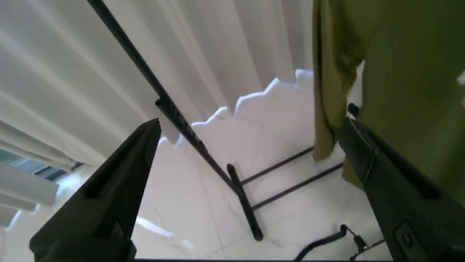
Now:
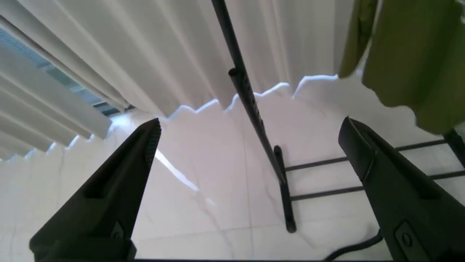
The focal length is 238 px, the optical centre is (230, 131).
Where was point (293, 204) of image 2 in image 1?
[255, 213]
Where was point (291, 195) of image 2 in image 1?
[252, 205]
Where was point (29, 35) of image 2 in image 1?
out of view
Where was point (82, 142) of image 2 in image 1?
[26, 216]
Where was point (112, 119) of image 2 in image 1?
[58, 183]
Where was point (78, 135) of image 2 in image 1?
[20, 210]
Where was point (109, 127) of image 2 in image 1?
[56, 192]
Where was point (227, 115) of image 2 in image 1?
[177, 149]
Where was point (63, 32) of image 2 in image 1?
out of view
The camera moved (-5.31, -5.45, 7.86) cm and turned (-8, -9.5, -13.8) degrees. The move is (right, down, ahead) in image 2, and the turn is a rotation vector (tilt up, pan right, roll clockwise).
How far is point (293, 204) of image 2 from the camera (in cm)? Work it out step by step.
Match in image 1: (255, 213)
Lens distortion: small
Corrected for the turn = (255, 213) rotated by (8, 9.5, 13.8) degrees = (277, 187)
Shift in y = 187 - 204 = -17 px
Pixels from centre = 187 - 131 = 56 px
Depth = (focal length * move down - pixels from centre * move ahead) / shift = (238 * (-5.45) - 56 * 7.86) / (-17) = (-1297.1 - 440.16) / (-17) = -1737.26 / (-17) = 102.2 cm
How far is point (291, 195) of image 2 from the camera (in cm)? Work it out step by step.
Match in image 1: (252, 205)
Lens distortion: small
Corrected for the turn = (252, 205) rotated by (8, 9.5, 13.8) degrees = (277, 179)
Shift in y = 179 - 195 = -16 px
Pixels from centre = 179 - 131 = 48 px
Depth = (focal length * move down - pixels from centre * move ahead) / shift = (238 * (-5.45) - 48 * 7.86) / (-16) = (-1297.1 - 377.28) / (-16) = -1674.38 / (-16) = 104.6 cm
